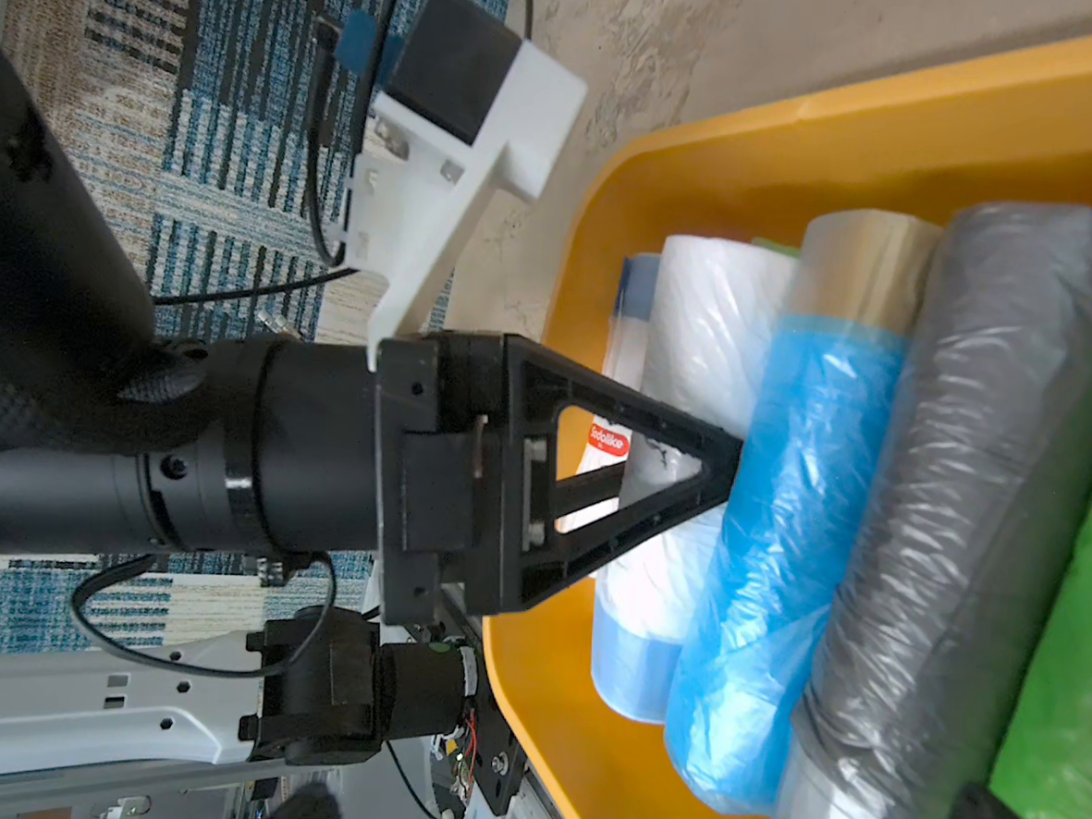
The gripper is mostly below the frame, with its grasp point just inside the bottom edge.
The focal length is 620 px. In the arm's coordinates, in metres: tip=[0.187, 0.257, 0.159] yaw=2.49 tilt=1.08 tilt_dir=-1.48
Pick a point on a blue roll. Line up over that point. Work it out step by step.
Blue roll: pixel (791, 527)
Going straight down, the gripper lands at: (874, 765)
Offset right in the picture ~ -0.022 m
Offset up in the picture ~ 0.051 m
Picture right, in the arm's axes = (cos(yaw), sin(yaw)) = (cos(2.49), sin(2.49)) = (-0.795, 0.606)
Picture up, in the arm's axes = (-sin(yaw), cos(yaw)) = (-0.606, -0.795)
Move = offset right * picture right + offset up * picture up = -0.022 * (-0.795, 0.606) + 0.051 * (-0.606, -0.795) = (-0.013, -0.054) m
Goal = tip + move = (0.187, 0.257) + (-0.013, -0.054) = (0.174, 0.203) m
Distance to move = sqrt((-0.013)**2 + (-0.054)**2) = 0.056 m
Lined up before moving (within 0.02 m)? 0.056 >= 0.02, so no
